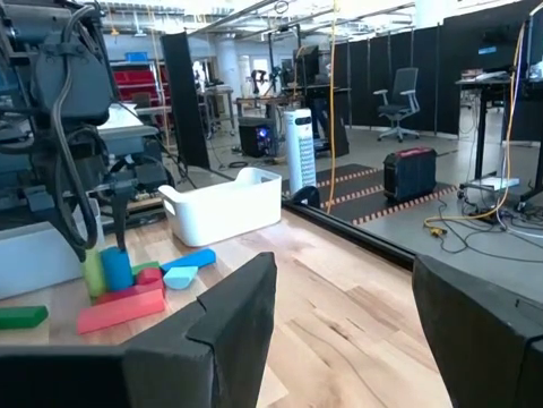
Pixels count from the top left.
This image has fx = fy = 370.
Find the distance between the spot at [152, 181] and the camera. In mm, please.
450

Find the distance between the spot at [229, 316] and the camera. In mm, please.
71

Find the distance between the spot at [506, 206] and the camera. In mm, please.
2835

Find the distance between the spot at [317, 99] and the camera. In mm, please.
4673

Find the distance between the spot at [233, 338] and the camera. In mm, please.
74

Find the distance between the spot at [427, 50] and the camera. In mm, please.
4628

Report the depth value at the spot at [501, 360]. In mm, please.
62

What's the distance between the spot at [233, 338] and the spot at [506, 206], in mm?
3381

